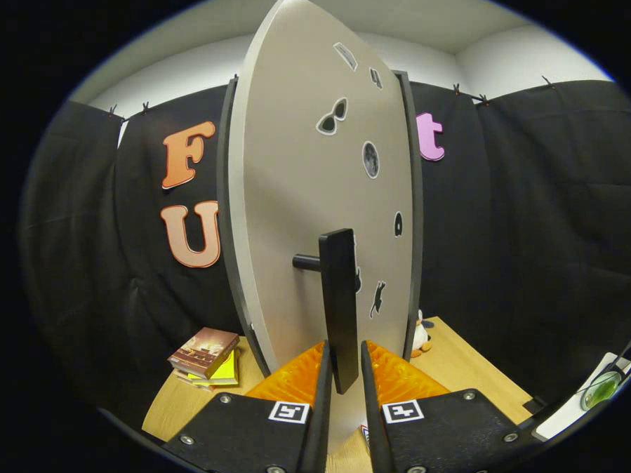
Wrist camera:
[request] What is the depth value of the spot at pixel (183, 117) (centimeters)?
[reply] It's roughly 80.5 centimeters from the lens.
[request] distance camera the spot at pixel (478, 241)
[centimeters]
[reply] Depth: 95.2 centimeters.
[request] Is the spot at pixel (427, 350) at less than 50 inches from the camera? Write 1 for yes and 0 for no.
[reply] 1
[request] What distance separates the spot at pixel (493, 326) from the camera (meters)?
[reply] About 0.891 meters.
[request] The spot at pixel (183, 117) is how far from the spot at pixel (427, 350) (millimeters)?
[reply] Best guess: 1520 millimeters.
